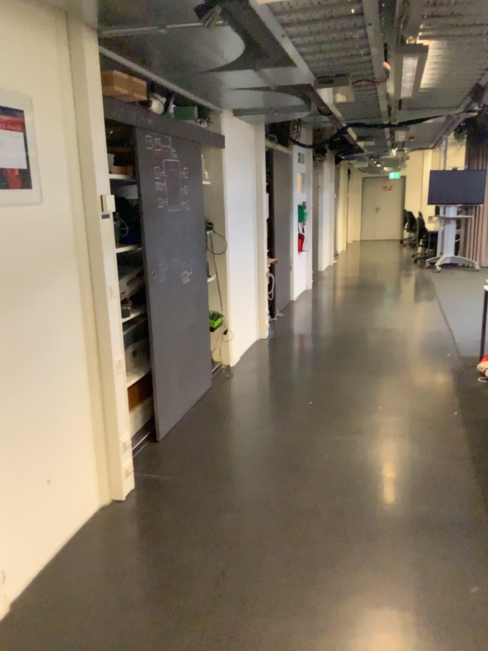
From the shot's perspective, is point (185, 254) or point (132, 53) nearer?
point (132, 53)

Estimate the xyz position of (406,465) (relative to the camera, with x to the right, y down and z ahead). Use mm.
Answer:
(906, 794, 3021)

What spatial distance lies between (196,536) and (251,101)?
115 inches

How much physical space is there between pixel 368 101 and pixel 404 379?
7.05 feet

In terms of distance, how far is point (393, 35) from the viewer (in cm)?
227

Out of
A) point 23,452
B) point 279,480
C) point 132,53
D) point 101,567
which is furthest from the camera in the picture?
point 279,480

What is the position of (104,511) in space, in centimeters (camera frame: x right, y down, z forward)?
(-70, 93, 267)

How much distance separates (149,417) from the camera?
3.55m

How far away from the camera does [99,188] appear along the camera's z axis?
2465 mm

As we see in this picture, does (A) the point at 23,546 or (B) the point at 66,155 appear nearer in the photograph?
(A) the point at 23,546

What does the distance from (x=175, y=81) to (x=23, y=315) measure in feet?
5.85

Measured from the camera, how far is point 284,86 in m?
3.42

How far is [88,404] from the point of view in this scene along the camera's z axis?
8.49ft

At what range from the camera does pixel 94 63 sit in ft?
7.70

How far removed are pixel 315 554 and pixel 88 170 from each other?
1.95 meters

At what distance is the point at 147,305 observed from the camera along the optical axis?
3.24 m

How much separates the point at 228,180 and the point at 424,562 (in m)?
3.35

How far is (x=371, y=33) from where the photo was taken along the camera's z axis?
86.6 inches

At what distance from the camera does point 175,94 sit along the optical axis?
343 cm

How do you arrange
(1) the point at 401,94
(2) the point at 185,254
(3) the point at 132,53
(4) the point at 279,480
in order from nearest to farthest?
(3) the point at 132,53 < (4) the point at 279,480 < (1) the point at 401,94 < (2) the point at 185,254

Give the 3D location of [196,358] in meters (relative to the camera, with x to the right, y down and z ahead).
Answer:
(-0.37, 0.26, 4.04)

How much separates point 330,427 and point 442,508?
1.06 meters

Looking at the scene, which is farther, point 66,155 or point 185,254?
point 185,254
